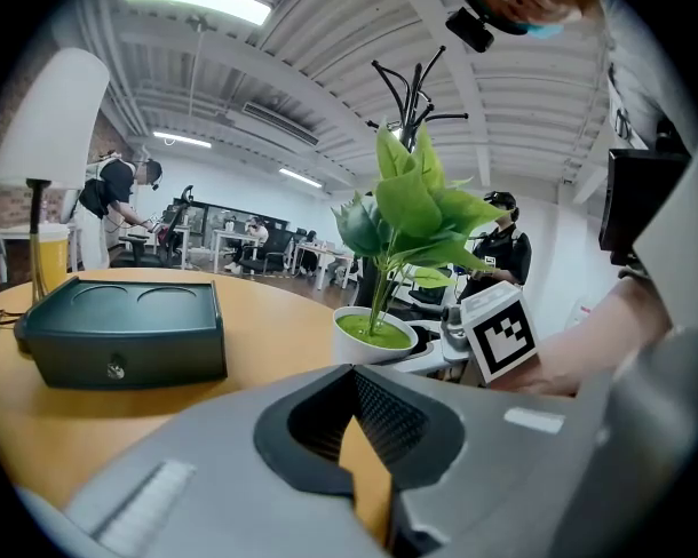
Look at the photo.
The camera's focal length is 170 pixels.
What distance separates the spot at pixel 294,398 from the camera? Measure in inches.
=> 2.8 in
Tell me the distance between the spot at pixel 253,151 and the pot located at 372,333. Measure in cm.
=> 572.5 cm
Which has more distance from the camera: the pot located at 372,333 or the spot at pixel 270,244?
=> the spot at pixel 270,244
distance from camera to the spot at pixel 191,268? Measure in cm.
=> 264.3 cm
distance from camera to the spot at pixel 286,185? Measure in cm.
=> 470.4 cm
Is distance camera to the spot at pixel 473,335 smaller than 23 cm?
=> yes
